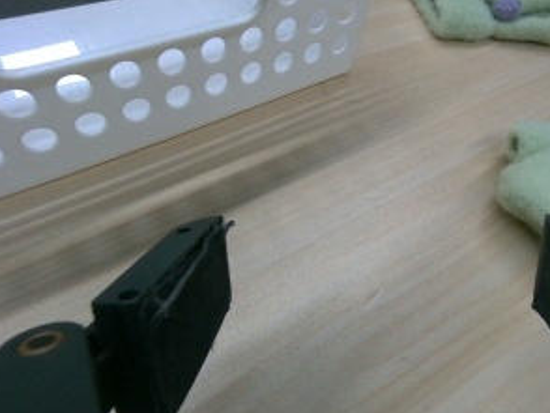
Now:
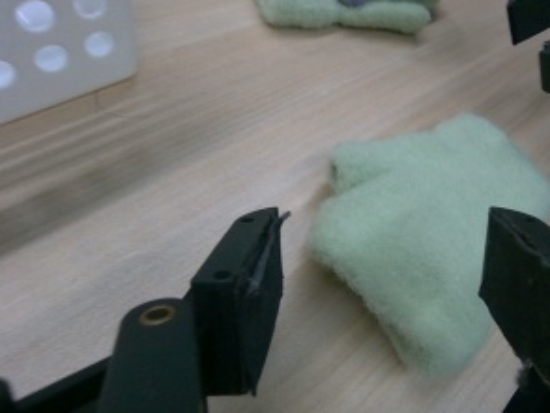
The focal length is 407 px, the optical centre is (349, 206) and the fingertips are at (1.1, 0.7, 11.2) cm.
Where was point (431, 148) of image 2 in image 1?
out of view
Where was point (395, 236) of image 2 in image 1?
out of view
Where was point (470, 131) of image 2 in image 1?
out of view
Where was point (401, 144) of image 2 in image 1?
out of view
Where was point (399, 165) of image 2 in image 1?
out of view
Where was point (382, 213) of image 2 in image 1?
out of view
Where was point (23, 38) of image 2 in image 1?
[274, 45]
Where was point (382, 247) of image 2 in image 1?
out of view
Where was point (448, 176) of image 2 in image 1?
out of view
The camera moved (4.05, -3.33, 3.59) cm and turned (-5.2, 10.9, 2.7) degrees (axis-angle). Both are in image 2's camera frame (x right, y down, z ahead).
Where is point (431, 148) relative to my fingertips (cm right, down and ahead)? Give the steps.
In image 1: out of view, so can't triangulate
Depth by eye ≈ 15.7 cm
Right of the camera = (x − centre x) × depth / focal length = (431 − 349) × 15.7 / 407 = 3.2 cm
Down from the camera = (y − centre y) × depth / focal length = (148 − 206) × 15.7 / 407 = -2.2 cm
From the fingertips = (right, down, depth) − fingertips = (3.2, -2.2, 15.7) − (1.1, 0.7, 11.2) = (2.1, -2.9, 4.5) cm
If I closed now, would that point be between the fingertips? no
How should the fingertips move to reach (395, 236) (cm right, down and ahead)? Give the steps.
In image 1: out of view, so can't triangulate
Depth by eye ≈ 12.5 cm
Right of the camera = (x − centre x) × depth / focal length = (395 − 349) × 12.5 / 407 = 1.4 cm
Down from the camera = (y − centre y) × depth / focal length = (236 − 206) × 12.5 / 407 = 0.9 cm
From the fingertips = (right, down, depth) − fingertips = (1.4, 0.9, 12.5) − (1.1, 0.7, 11.2) = (0.3, 0.2, 1.3) cm
If I closed now, would that point be between the fingertips? maybe
